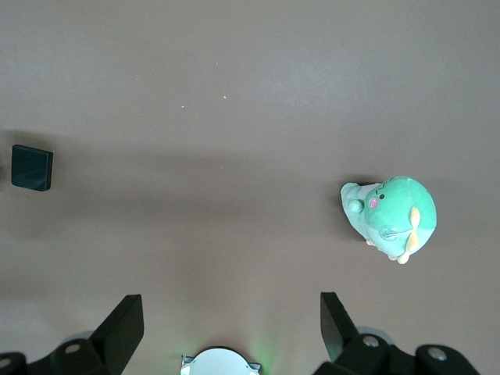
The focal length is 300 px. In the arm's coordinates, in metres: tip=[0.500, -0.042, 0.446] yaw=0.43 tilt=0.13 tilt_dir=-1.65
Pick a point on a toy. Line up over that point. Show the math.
Toy: at (391, 212)
Spot straight below the gripper: (258, 167)
Error right in the image ≈ 0.201 m
Error up in the image ≈ -0.041 m
Image right, in the arm's axes = (cos(yaw), sin(yaw)) = (cos(0.43), sin(0.43)) = (0.909, 0.417)
Image up, in the arm's axes = (-sin(yaw), cos(yaw)) = (-0.417, 0.909)
Move = error right · image right + error up · image up = 0.201 · (0.909, 0.417) + (-0.041) · (-0.417, 0.909) = (0.200, 0.047) m
Target = tip + move = (0.500, -0.042) + (0.200, 0.047) = (0.700, 0.005) m
Distance to move = √(0.200² + 0.047²) = 0.205 m
Lined up to begin with (within 0.02 m)? 0.205 ≥ 0.02, so no
